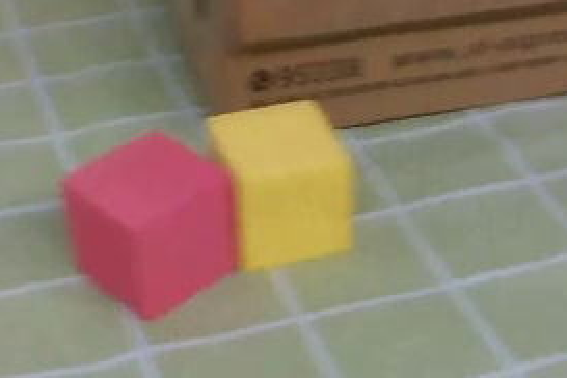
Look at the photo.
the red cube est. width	5.5 cm.
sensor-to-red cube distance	35.8 cm.
